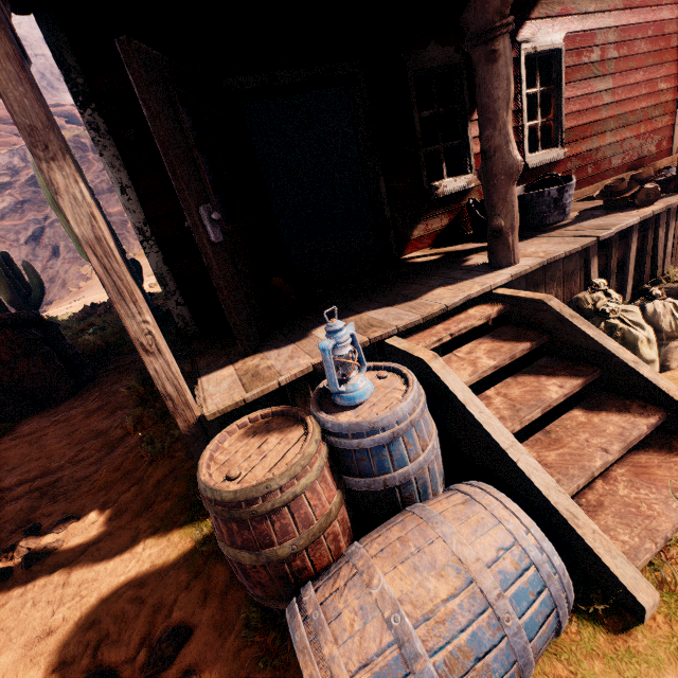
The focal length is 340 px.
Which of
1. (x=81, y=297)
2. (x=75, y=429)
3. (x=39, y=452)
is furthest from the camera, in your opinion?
(x=81, y=297)

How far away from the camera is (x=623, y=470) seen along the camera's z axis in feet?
6.50

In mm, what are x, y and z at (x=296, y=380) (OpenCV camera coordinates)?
(-308, 301, 2438)

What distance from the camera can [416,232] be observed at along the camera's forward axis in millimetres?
4820

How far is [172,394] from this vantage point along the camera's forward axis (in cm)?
215

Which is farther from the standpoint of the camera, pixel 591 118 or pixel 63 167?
pixel 591 118

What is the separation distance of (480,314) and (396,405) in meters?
1.53

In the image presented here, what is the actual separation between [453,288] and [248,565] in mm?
2573

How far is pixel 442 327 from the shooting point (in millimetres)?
2752

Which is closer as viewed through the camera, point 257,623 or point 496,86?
point 257,623

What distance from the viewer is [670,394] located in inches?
81.5

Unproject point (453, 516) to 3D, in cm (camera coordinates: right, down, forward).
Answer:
(49, 76, 145)

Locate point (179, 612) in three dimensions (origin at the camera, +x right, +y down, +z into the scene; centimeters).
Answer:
(-90, 154, 191)

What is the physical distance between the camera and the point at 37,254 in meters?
24.9

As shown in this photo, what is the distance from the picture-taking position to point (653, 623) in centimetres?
145

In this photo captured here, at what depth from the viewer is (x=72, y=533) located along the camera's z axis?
276 centimetres

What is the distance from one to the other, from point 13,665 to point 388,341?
2.94 m

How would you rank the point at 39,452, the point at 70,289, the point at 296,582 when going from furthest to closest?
the point at 70,289, the point at 39,452, the point at 296,582

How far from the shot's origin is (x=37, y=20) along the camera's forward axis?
2748 millimetres

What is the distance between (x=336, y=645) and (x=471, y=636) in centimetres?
46

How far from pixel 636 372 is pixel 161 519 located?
3.52 m

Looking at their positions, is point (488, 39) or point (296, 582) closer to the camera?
point (296, 582)

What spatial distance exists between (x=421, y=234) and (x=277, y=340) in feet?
9.67
